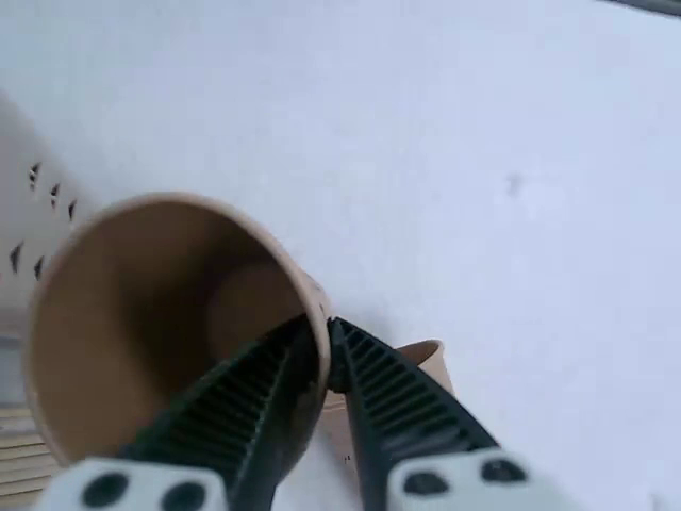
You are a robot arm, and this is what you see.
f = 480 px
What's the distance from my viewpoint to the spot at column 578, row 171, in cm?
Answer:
Estimated at 33.2 centimeters.
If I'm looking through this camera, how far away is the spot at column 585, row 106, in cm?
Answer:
About 34.3 centimeters from the camera.
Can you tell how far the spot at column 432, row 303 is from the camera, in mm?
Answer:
About 297 millimeters.
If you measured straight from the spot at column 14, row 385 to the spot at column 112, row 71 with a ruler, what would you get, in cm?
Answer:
Around 19.4 centimeters.
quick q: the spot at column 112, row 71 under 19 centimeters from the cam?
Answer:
no
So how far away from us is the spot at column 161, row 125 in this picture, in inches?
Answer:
Close to 11.8 inches.
